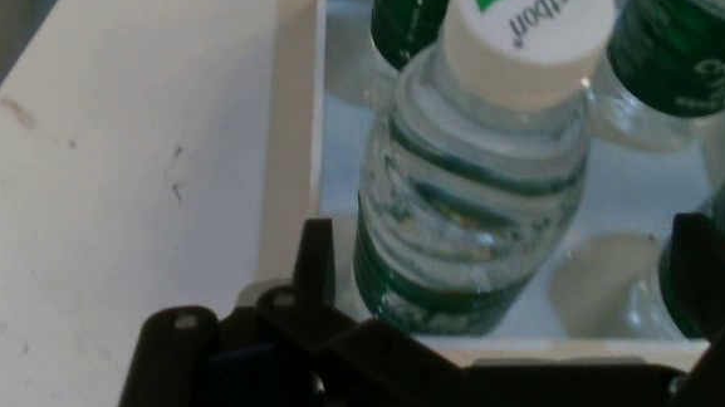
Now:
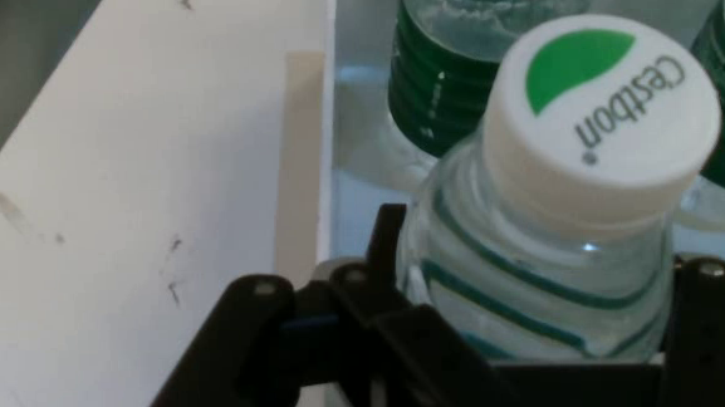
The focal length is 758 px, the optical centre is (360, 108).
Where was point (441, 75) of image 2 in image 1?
[419, 1]
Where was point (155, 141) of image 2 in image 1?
[157, 61]
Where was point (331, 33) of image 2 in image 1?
out of view
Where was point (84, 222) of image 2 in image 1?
[94, 131]
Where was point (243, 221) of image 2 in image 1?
[237, 134]
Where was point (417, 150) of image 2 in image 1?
[396, 72]
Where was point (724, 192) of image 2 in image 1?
[658, 116]
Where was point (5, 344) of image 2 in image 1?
[25, 232]
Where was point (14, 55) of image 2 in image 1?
out of view
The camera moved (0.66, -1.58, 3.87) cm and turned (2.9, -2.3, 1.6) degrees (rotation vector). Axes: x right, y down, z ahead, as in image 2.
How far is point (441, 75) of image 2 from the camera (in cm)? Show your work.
Same point in image 1: (419, 1)
Lens distortion: small
Corrected for the turn = (419, 1) rotated by (-2.9, 2.3, -1.6) degrees = (447, 38)
Disparity in y = 38 - 75 = -37 px
Pixels from centre = 38 - 108 = -70 px
Depth = (focal length × move down - pixels from centre × move ahead) / disparity = (758 × (-1.58) - (-70) × 3.87) / (-37) = (-1197.64 - (-270.9)) / (-37) = -926.74 / (-37) = 25.0 cm
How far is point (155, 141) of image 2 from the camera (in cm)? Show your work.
Same point in image 1: (157, 61)
Lens distortion: small
Corrected for the turn = (157, 61) rotated by (-2.9, 2.3, -1.6) degrees = (189, 105)
Disparity in y = 105 - 141 = -36 px
Pixels from centre = 105 - 108 = -3 px
Depth = (focal length × move down - pixels from centre × move ahead) / disparity = (758 × (-1.58) - (-3) × 3.87) / (-36) = (-1197.64 - (-11.61)) / (-36) = -1186.03 / (-36) = 32.9 cm
